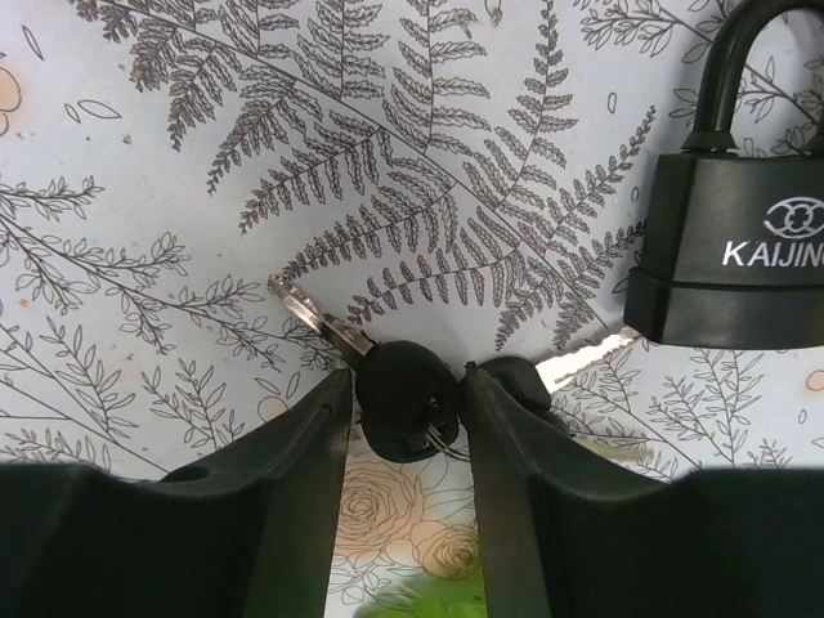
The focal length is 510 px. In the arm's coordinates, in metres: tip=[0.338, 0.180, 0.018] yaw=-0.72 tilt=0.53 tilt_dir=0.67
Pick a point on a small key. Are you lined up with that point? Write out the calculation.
Small key: pixel (404, 385)
Spot straight below the gripper: (407, 379)
Error right in the image ~ -0.001 m
Error up in the image ~ 0.000 m
Image right, in the arm's axes = (cos(yaw), sin(yaw)) = (cos(-0.72), sin(-0.72)) = (0.752, -0.659)
Image up, in the arm's axes = (-sin(yaw), cos(yaw)) = (0.659, 0.752)
Move = error right * image right + error up * image up = -0.001 * (0.752, -0.659) + 0.000 * (0.659, 0.752) = (-0.001, 0.001) m
Goal = tip + move = (0.338, 0.180) + (-0.001, 0.001) = (0.337, 0.181) m
Distance to move = sqrt((-0.001)**2 + 0.001**2) = 0.001 m
Lined up (within 0.02 m)? 0.001 < 0.02, so yes
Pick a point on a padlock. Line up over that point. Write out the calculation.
Padlock: pixel (728, 276)
Spot straight below the gripper: (407, 379)
Error right in the image ~ 0.079 m
Error up in the image ~ 0.035 m
Image right, in the arm's axes = (cos(yaw), sin(yaw)) = (cos(-0.72), sin(-0.72)) = (0.752, -0.659)
Image up, in the arm's axes = (-sin(yaw), cos(yaw)) = (0.659, 0.752)
Move = error right * image right + error up * image up = 0.079 * (0.752, -0.659) + 0.035 * (0.659, 0.752) = (0.082, -0.026) m
Goal = tip + move = (0.338, 0.180) + (0.082, -0.026) = (0.420, 0.154) m
Distance to move = sqrt(0.082**2 + (-0.026)**2) = 0.086 m
Lined up to begin with (within 0.02 m)? 0.086 >= 0.02, so no
